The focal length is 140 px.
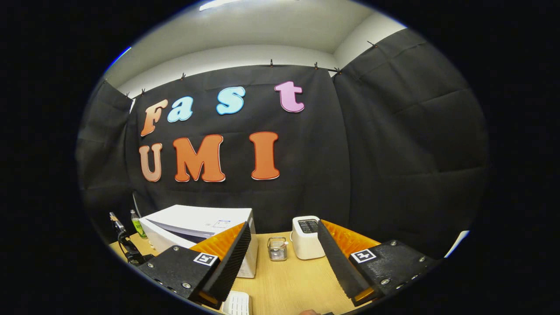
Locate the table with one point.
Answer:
(284, 279)

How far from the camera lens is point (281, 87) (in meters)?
0.809

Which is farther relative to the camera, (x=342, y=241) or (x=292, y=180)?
(x=292, y=180)

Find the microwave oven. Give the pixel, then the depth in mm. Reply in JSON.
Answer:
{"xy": [196, 223], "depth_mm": 351}

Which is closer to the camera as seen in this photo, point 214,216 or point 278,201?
point 214,216

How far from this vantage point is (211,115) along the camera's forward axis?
0.730 metres

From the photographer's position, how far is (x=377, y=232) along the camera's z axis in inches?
21.76

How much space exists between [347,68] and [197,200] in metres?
1.520

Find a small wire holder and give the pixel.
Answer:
(277, 249)

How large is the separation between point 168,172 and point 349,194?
3.909ft

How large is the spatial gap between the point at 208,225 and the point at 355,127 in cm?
96.7

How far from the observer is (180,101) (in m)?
0.702

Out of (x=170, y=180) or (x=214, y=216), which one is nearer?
(x=214, y=216)

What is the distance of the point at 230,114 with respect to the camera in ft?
2.453

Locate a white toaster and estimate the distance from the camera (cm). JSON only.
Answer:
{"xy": [306, 236], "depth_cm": 39.9}

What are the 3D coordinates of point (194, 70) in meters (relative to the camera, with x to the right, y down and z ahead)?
(-0.788, -0.923, 0.807)

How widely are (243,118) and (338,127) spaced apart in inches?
23.63

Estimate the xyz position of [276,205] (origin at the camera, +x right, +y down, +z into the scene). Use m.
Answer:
(-0.029, 0.285, 0.751)

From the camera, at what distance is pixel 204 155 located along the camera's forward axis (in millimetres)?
712

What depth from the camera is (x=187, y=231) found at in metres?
0.297

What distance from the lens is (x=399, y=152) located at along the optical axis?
51.1cm
